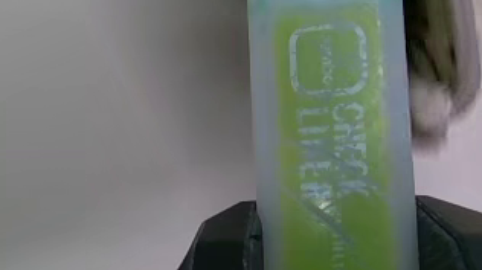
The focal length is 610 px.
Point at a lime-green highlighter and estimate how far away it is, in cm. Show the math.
Location: (330, 203)
Opposite edges: (257, 150), (410, 142)
Size in pixels = sqrt((410 - 257)**2 + (150 - 142)**2) = 153 px
Actual size ~ 2.2 cm
Depth = focal length * actual size / size in pixels = 610 * 2.2 / 153 = 8.8 cm
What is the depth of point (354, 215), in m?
0.09
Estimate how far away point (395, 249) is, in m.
0.09
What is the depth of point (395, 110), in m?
0.09
